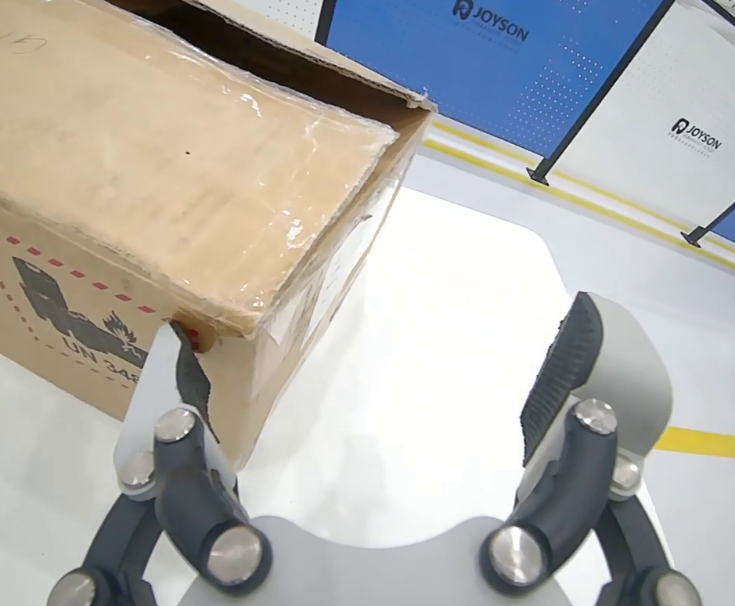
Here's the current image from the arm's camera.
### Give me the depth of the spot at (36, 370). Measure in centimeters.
It's 24.2 cm away.

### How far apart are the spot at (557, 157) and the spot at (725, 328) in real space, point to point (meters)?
The distance is about 1.386 m.

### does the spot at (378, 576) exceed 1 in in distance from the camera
Yes

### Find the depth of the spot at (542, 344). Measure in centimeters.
Roughly 40.1 cm.

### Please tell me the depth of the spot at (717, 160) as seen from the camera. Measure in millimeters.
The depth is 2208 mm.

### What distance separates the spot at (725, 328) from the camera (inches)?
The camera is 78.7 in from the spot at (725, 328).

